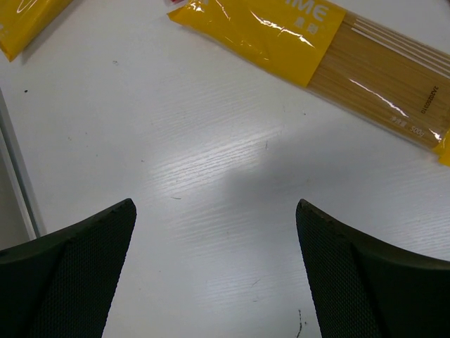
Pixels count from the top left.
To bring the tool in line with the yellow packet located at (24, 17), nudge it left.
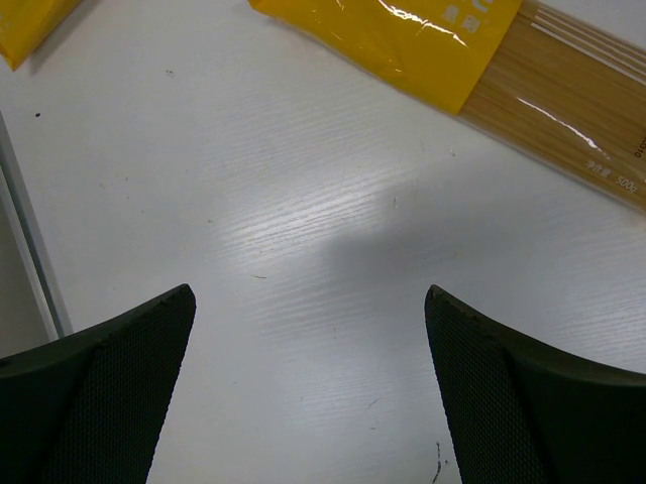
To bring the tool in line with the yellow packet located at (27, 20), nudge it left.
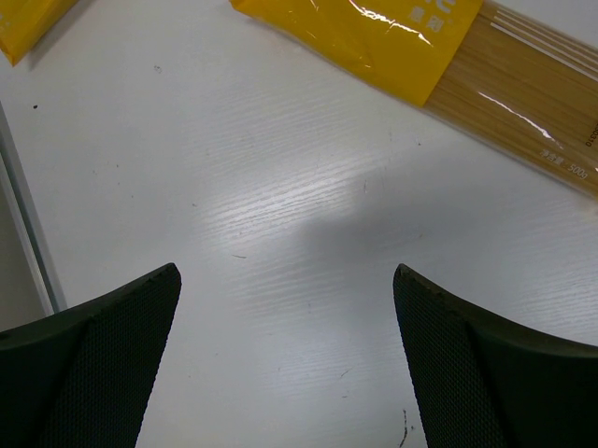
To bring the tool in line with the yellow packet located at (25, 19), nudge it left.
